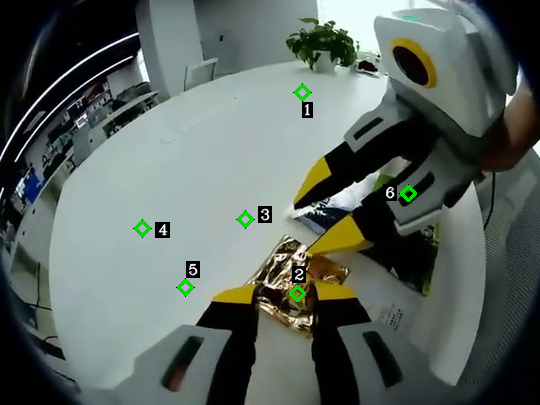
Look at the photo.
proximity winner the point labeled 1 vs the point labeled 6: The point labeled 6.
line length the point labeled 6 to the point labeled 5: 181 millimetres.
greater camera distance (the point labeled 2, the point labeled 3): The point labeled 3.
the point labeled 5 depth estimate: 134 millimetres.
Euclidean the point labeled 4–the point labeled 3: 136 millimetres.
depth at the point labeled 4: 182 millimetres.
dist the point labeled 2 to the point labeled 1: 516 millimetres.
